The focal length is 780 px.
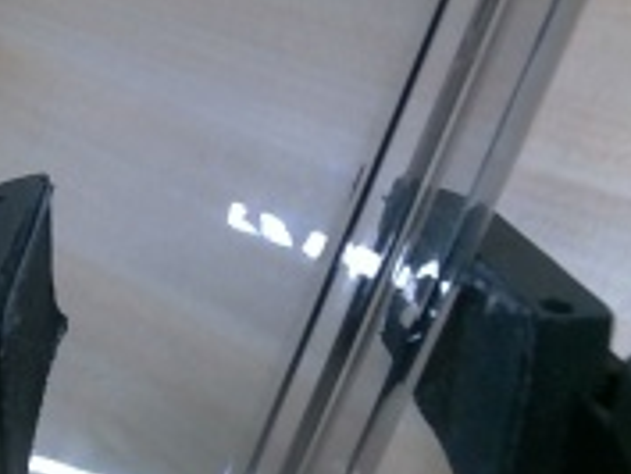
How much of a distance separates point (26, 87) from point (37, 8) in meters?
0.018

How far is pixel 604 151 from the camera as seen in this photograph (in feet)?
0.400

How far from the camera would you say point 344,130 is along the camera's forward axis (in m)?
0.117

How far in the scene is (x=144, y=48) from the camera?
0.148 m

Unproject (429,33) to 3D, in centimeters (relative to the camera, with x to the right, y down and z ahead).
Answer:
(1.6, -2.9, 11.4)

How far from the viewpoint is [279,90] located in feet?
0.408

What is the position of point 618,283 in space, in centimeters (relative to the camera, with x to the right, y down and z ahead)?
(4.0, 0.6, 11.6)

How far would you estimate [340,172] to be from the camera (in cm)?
11.8

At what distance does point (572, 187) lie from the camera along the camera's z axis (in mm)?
121

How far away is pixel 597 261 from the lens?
0.117 meters

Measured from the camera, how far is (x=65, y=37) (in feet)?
0.516

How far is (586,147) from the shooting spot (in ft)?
0.403

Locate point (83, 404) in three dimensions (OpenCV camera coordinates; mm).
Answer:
(-42, 30, 137)
